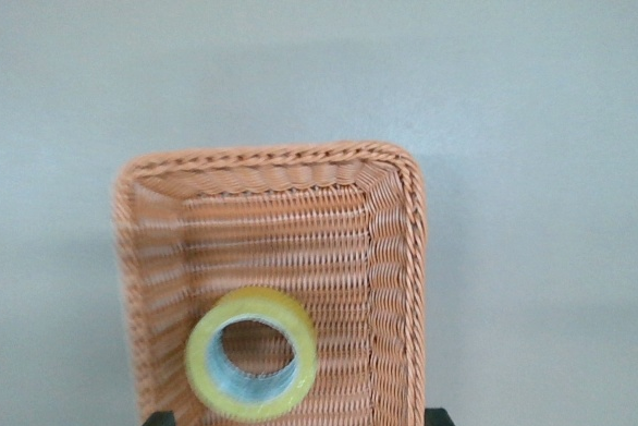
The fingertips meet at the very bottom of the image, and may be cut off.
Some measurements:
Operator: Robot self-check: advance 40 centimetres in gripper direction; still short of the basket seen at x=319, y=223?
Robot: no
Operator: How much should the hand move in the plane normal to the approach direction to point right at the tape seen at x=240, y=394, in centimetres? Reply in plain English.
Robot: To line the gripper up with the tape seen at x=240, y=394 in its own frame, it should move 6.5 centimetres to the left and 8.0 centimetres down.
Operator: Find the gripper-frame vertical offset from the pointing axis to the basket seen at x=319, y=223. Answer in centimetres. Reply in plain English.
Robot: The up/down move of the end effector in its own frame that lines it up with the basket seen at x=319, y=223 is 6.9 centimetres up.
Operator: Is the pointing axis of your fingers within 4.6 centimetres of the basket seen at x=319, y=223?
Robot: no
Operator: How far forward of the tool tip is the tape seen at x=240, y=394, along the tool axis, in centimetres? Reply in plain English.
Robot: The forward offset of the tape seen at x=240, y=394 from the gripper's fingertips along the tool axis is 19.9 centimetres.
